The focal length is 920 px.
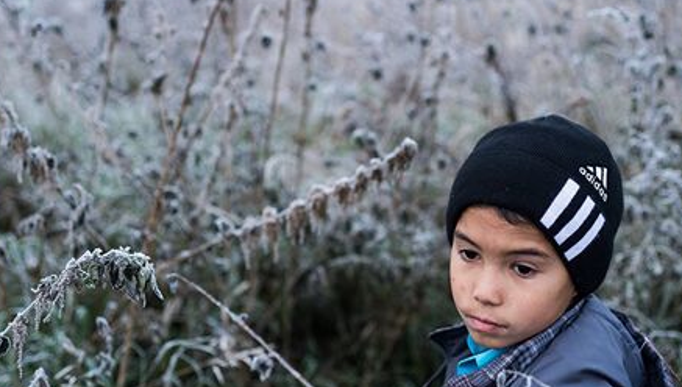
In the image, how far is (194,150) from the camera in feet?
12.2

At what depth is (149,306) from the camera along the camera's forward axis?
142 inches

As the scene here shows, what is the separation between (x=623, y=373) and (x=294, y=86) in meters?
4.44

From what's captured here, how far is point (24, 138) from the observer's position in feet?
7.74

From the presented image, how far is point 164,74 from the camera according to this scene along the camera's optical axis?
2907 millimetres

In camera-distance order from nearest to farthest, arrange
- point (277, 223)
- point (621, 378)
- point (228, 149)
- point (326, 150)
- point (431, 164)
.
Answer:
point (621, 378) < point (277, 223) < point (228, 149) < point (431, 164) < point (326, 150)

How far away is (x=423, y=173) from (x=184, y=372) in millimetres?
1258

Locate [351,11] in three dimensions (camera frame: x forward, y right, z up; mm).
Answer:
(7192, 86, 1413)

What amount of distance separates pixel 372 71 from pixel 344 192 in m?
1.34

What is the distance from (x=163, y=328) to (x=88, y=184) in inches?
37.5

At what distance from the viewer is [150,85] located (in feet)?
9.53

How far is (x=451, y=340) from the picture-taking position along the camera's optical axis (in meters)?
2.14

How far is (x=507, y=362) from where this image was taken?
1791 mm

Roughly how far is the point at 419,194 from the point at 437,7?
2.55 ft

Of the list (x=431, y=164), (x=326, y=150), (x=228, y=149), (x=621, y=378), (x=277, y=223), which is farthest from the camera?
(x=326, y=150)

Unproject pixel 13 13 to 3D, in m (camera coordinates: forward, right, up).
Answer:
(3.62, -1.27, 0.70)

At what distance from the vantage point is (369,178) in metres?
2.37

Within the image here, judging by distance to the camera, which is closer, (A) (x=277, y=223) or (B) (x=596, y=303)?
(B) (x=596, y=303)

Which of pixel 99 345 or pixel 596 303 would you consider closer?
pixel 596 303

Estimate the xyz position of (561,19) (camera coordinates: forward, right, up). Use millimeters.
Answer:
(4228, 1012, 800)

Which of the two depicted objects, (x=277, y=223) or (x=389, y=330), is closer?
(x=277, y=223)

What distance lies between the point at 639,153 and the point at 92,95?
7.23 feet

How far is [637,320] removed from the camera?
3.26m
